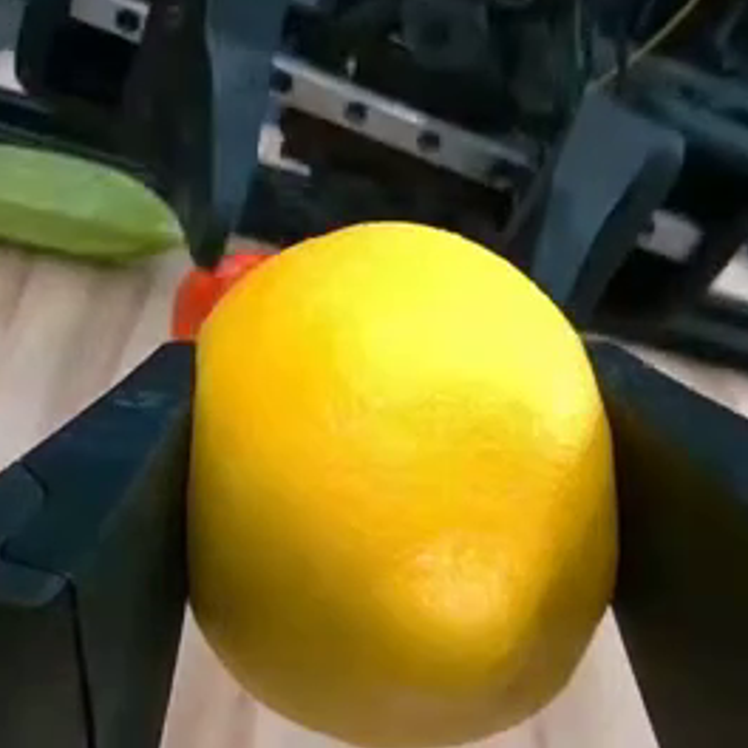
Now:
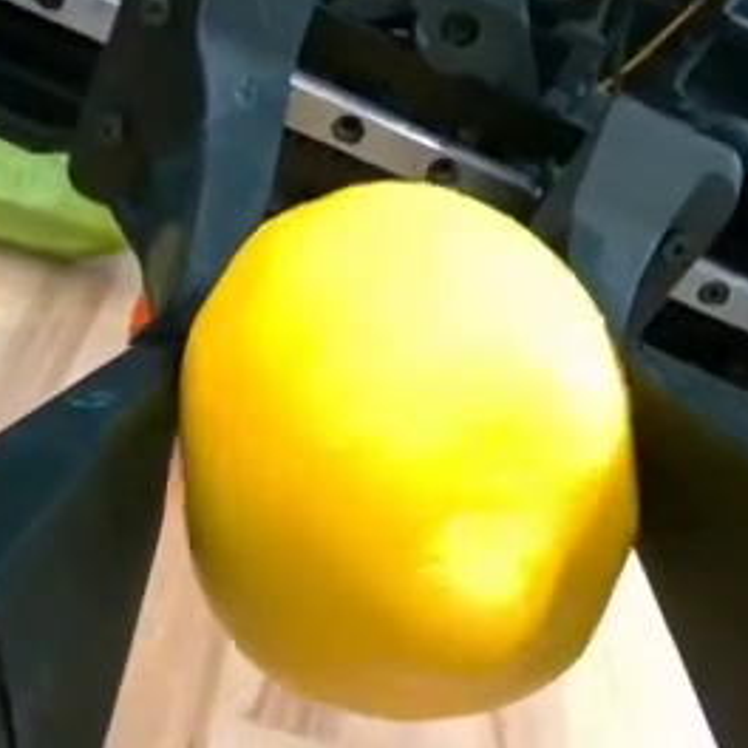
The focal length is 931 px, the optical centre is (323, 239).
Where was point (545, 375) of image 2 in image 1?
moved
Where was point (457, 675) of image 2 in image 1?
moved
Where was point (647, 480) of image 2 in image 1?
on the gripper
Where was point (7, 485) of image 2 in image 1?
on the gripper
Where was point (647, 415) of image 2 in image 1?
on the gripper
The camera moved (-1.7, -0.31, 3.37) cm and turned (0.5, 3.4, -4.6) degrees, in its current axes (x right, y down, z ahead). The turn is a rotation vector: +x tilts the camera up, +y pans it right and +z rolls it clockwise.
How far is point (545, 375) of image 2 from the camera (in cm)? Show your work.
In image 1: it moved, so can't triangulate
Estimated depth: about 8.7 cm
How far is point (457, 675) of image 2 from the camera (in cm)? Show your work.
In image 1: it moved, so can't triangulate
Estimated depth: about 8.1 cm
